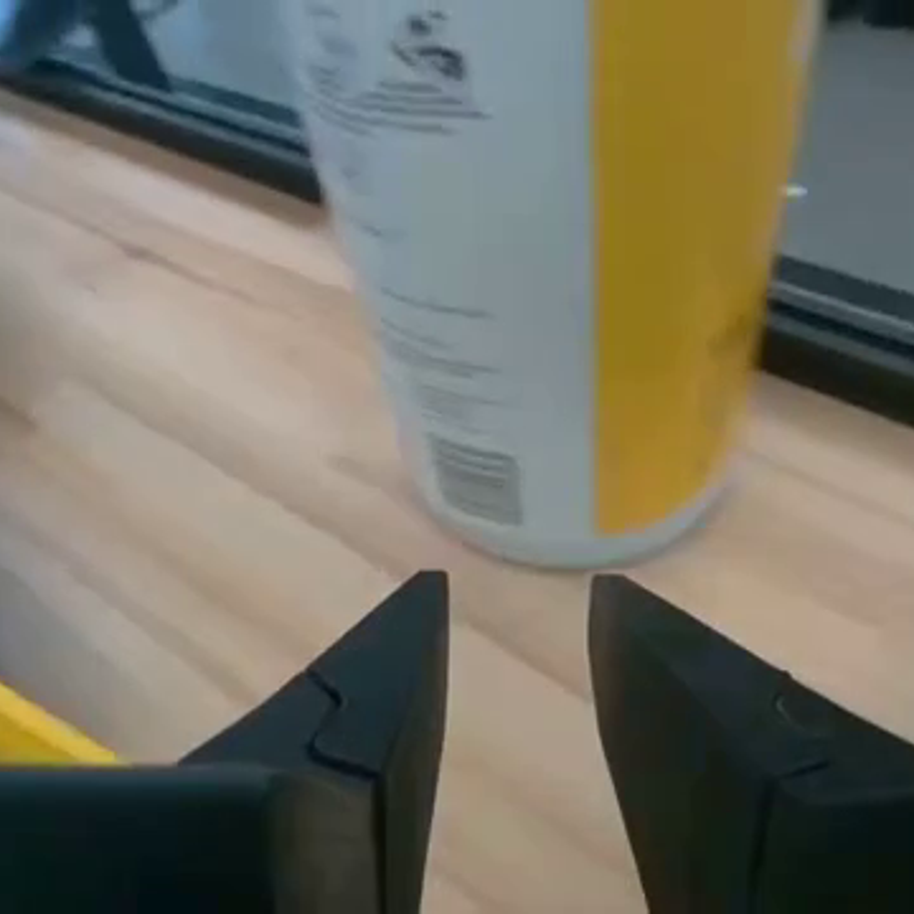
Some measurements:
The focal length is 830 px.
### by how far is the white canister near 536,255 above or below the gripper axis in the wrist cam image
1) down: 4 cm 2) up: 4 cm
2

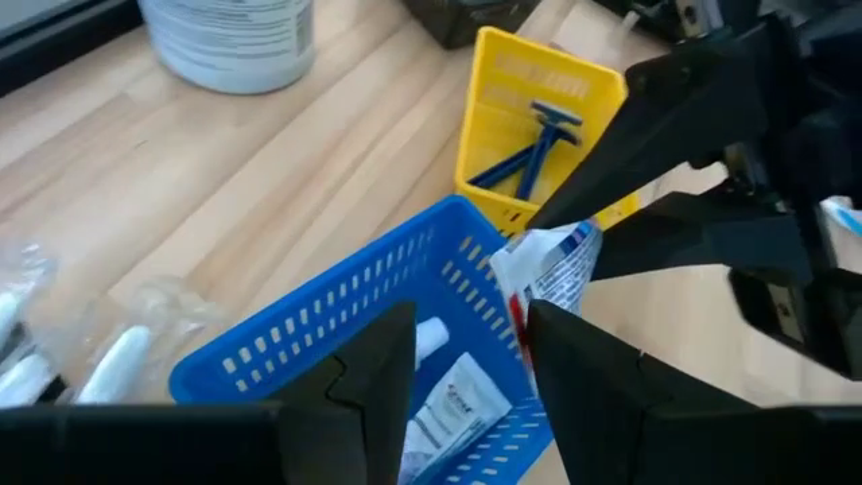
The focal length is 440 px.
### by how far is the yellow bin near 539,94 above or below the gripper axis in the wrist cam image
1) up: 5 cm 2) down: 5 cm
1

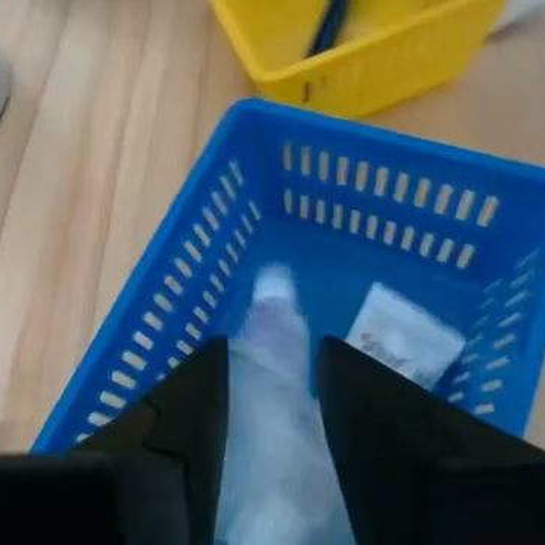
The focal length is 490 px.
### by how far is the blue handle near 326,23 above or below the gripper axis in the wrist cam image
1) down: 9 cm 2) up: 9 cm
2

